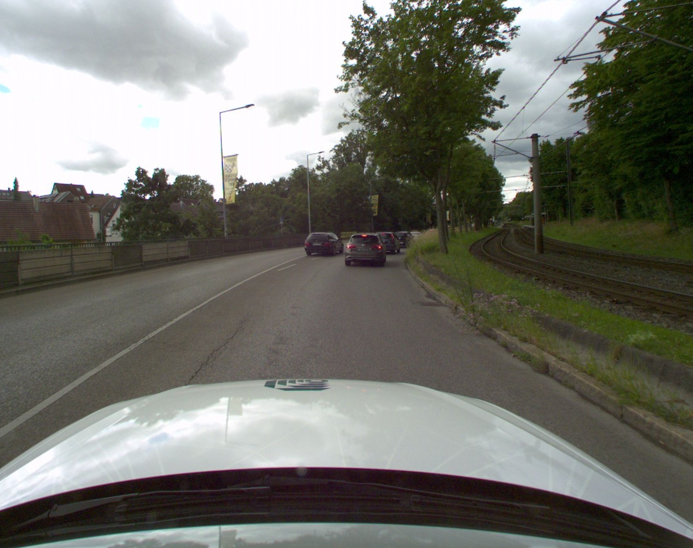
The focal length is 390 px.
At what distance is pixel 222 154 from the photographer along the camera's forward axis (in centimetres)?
2677

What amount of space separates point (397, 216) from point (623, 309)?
74.5 metres

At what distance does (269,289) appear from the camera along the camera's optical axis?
1042 cm

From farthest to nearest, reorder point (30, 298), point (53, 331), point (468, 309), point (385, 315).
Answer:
1. point (30, 298)
2. point (385, 315)
3. point (468, 309)
4. point (53, 331)

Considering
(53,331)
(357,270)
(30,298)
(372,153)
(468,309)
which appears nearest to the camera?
(53,331)

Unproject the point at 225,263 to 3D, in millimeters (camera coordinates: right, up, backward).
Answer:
(-6163, 529, -18887)

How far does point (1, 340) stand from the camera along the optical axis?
201 inches

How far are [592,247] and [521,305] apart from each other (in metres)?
25.8

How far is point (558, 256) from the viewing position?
20906 mm

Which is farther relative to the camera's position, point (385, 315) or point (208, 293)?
point (208, 293)

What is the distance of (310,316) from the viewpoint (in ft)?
24.0

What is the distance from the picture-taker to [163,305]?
7.83 metres

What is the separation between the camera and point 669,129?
2256cm

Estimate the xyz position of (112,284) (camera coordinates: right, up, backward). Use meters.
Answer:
(-7.02, -0.35, -10.77)

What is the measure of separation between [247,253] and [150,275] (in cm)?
1301

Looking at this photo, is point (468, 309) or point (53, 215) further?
point (53, 215)

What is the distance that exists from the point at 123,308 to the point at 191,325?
232cm

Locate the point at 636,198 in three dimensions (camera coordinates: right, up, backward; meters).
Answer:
(21.87, 5.91, -32.92)

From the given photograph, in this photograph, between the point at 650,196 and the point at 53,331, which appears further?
the point at 650,196

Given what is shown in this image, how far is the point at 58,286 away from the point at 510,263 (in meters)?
17.8

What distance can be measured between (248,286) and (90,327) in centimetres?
524

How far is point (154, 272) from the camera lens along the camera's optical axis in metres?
14.1

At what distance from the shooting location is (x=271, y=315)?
24.0 ft
